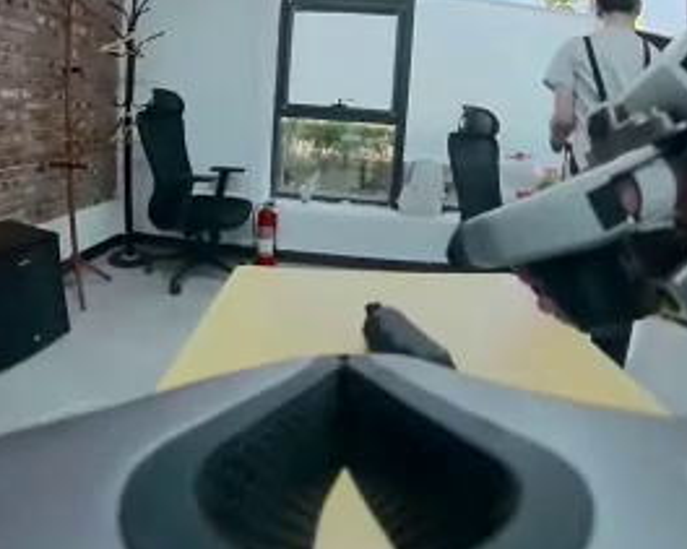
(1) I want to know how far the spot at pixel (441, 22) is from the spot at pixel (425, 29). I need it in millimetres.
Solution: Estimated: 127 millimetres.
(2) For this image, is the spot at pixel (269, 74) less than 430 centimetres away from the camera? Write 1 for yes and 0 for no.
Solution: 1
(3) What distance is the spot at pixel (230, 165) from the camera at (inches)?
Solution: It's about 97.3 inches away.
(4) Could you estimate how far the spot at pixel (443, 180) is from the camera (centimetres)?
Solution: Around 257.2 centimetres.
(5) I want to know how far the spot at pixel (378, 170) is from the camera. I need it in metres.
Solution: 2.688 metres.
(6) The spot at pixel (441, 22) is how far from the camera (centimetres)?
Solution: Approximately 224.7 centimetres.
